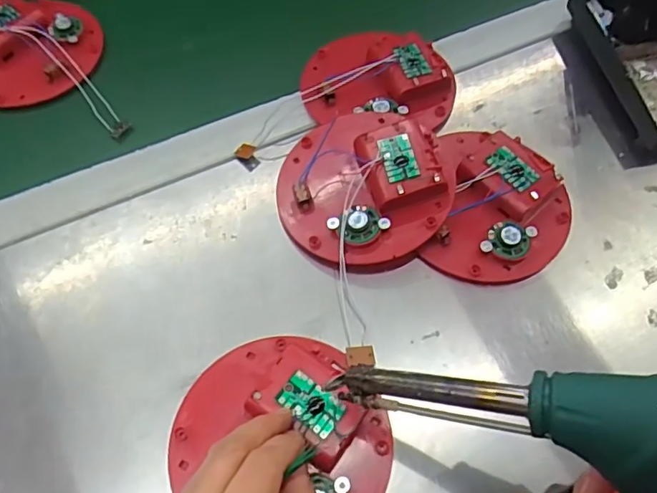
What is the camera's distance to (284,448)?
266 mm

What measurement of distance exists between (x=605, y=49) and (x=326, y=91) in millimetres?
237

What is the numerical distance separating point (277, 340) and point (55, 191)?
20.4cm

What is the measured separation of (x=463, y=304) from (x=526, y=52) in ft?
0.844

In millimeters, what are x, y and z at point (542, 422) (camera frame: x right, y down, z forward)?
(84, 70, 217)

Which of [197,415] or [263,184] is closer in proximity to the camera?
[197,415]

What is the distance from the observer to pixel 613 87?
0.451 m

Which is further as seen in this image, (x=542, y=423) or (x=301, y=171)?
(x=301, y=171)

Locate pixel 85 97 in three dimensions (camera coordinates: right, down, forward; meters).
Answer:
(-0.195, -0.119, 0.453)

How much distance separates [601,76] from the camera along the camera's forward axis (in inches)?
18.30

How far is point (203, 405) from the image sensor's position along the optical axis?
0.324m

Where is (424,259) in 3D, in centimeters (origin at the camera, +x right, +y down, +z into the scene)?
(6.5, 0.9, 37.6)

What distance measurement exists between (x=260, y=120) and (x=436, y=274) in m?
0.187

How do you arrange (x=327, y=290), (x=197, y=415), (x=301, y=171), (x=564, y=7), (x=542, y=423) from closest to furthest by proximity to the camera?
(x=542, y=423)
(x=197, y=415)
(x=327, y=290)
(x=301, y=171)
(x=564, y=7)

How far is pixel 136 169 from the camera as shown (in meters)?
0.422

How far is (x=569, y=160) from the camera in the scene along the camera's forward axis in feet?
1.389

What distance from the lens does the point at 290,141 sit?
430 millimetres

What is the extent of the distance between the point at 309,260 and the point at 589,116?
29.0 cm

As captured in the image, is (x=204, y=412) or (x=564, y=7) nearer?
(x=204, y=412)

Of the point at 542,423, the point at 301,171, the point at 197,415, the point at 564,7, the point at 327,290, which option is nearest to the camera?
the point at 542,423

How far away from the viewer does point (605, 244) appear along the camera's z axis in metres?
0.384

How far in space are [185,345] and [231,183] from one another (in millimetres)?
126

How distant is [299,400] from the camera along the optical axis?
1.011 ft
